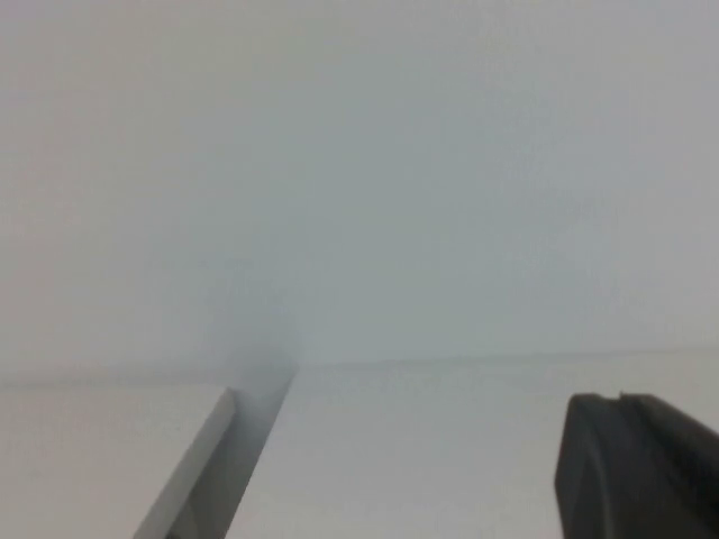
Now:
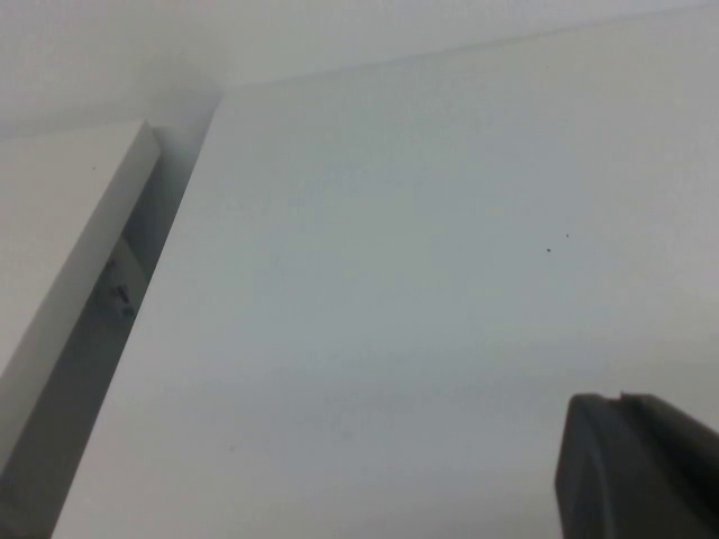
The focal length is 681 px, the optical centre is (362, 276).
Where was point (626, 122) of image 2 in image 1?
hidden
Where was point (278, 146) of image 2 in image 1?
[346, 431]
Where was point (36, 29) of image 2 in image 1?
[152, 307]
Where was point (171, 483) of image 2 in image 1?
out of view
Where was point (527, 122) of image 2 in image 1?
hidden
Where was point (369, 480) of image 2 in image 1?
out of view
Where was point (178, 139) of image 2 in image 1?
[252, 405]
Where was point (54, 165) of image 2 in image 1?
[144, 425]
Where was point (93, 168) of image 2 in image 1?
[179, 433]
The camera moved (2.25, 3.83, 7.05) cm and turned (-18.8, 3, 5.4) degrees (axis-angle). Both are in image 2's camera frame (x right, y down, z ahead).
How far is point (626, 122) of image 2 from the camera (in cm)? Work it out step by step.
In image 1: hidden, so can't triangulate
Depth by eye ~ 42.9 cm
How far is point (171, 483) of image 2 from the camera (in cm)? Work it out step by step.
In image 1: out of view, so can't triangulate
Depth by eye ~ 30.0 cm
